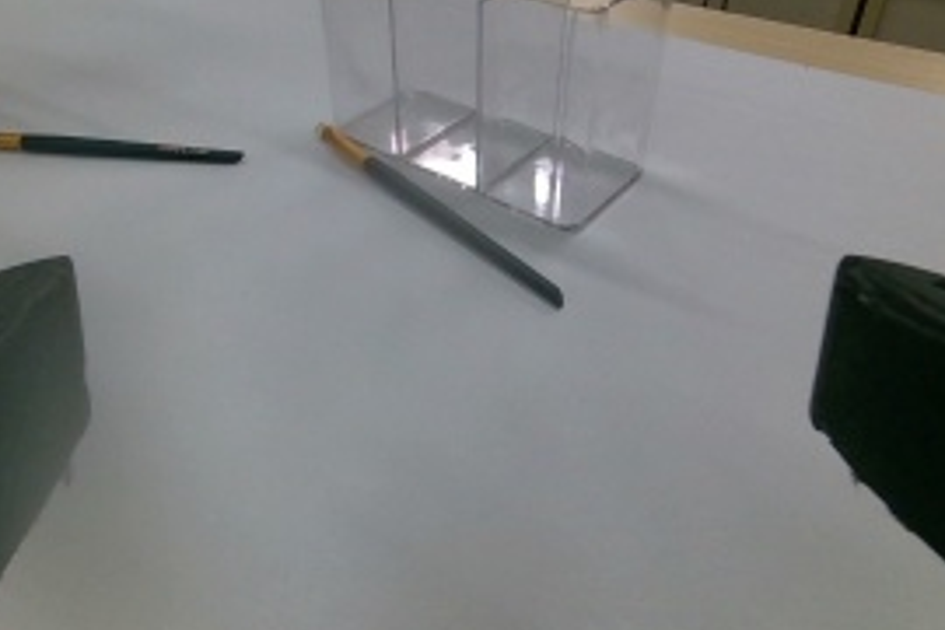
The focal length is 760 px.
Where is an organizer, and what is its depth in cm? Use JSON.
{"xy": [544, 117], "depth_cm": 25.9}
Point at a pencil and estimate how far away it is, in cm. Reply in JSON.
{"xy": [442, 215], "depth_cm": 28.8}
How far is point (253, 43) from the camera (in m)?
0.44
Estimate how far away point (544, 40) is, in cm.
24.4
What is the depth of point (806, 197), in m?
0.29
